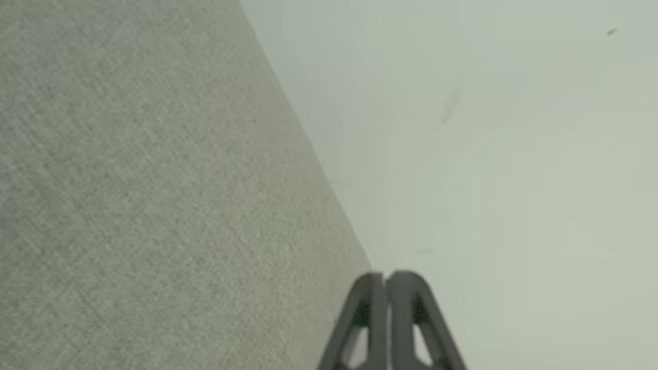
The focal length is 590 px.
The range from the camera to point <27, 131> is eighteen centimetres.
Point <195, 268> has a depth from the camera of twenty-three centimetres.
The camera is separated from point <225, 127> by thirty centimetres.
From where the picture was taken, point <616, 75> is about fifty-seven centimetres away.
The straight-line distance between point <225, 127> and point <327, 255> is eleven centimetres.
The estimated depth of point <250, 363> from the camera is twenty-four centimetres.
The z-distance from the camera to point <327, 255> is thirty-six centimetres.
